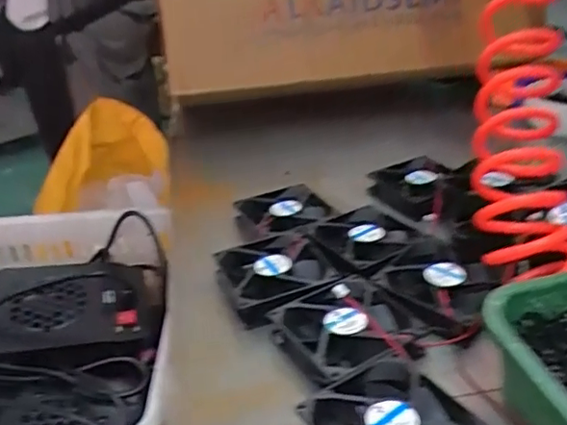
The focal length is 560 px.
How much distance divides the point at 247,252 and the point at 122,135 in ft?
2.502

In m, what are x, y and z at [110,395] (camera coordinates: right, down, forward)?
(-0.212, 0.224, 0.687)

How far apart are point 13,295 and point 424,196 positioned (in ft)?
1.817

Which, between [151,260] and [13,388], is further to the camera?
[151,260]

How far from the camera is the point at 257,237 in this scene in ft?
1.877

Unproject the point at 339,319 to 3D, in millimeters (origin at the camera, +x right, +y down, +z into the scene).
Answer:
(45, 86, 449)

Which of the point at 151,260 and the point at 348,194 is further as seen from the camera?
the point at 151,260

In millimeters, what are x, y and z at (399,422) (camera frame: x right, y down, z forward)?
(73, 132, 352)

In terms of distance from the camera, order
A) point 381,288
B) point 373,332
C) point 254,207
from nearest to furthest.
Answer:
point 373,332 < point 381,288 < point 254,207

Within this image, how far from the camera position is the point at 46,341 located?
2.344 ft

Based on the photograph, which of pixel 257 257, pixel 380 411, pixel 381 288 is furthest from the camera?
pixel 257 257

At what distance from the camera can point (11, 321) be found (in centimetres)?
74.7

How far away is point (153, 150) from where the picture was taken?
4.140 ft

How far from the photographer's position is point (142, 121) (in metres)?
1.198

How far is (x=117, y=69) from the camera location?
1388 millimetres

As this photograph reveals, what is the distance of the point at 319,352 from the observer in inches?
16.59

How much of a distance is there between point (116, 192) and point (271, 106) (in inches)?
20.11

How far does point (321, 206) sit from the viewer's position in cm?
63.5

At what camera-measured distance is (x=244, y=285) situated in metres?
0.504

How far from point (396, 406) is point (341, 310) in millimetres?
104

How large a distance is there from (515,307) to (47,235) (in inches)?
28.12

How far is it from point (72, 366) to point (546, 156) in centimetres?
58.3

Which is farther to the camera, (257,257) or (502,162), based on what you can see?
(257,257)
